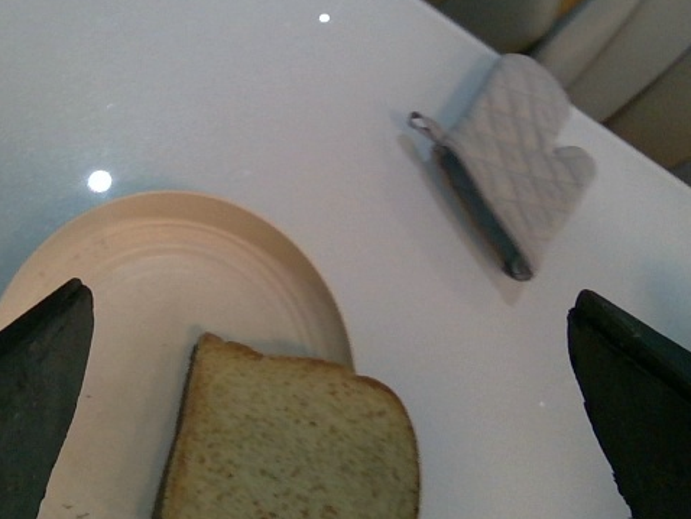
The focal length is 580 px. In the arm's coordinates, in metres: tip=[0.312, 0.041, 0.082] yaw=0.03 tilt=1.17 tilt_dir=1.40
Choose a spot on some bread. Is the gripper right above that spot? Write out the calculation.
Bread: at (285, 438)
Where the gripper would land: (63, 473)
Offset right in the picture ~ 0.107 m
Offset up in the picture ~ 0.021 m
Picture right, in the arm's axes = (cos(yaw), sin(yaw)) = (cos(0.03), sin(0.03)) = (1.000, 0.030)
Picture up, in the arm's axes = (-sin(yaw), cos(yaw)) = (-0.030, 1.000)
Move = offset right * picture right + offset up * picture up = 0.107 * (1.000, 0.030) + 0.021 * (-0.030, 1.000) = (0.106, 0.024) m
New position = tip + move = (0.312, 0.041) + (0.106, 0.024) = (0.418, 0.065) m
Length of the move = sqrt(0.106**2 + 0.024**2) = 0.109 m
Lined up (within 0.02 m)? 0.109 >= 0.02, so no
